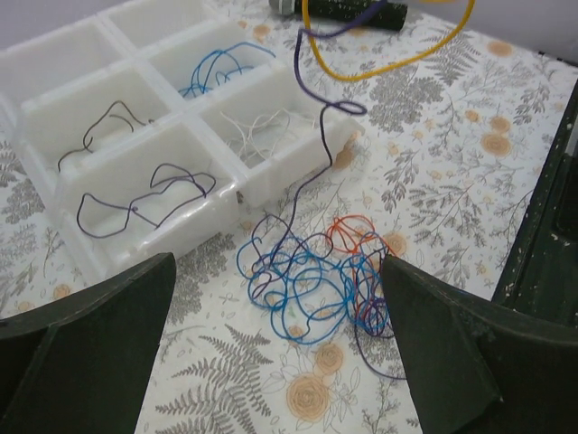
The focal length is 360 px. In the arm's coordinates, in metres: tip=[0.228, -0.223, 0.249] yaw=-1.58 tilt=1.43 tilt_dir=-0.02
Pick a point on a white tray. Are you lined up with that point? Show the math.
White tray: pixel (63, 185)
Where the gripper would land if it went straight down: (277, 362)
Offset right in the image ≈ -0.216 m
Offset up in the image ≈ 0.152 m
Image right, in the arm's axes = (cos(yaw), sin(yaw)) = (cos(-1.58), sin(-1.58)) = (-0.009, -1.000)
Image up, in the arm's axes = (-sin(yaw), cos(yaw)) = (1.000, -0.009)
Move = offset right × image right + offset up × image up = -0.216 × (-0.009, -1.000) + 0.152 × (1.000, -0.009) = (0.154, 0.215) m
Target = tip + move = (0.228, -0.223) + (0.154, 0.215) = (0.382, -0.008) m
Length of the move = √(0.154² + 0.215²) = 0.264 m
Lined up (within 0.02 m)? 0.264 ≥ 0.02, so no
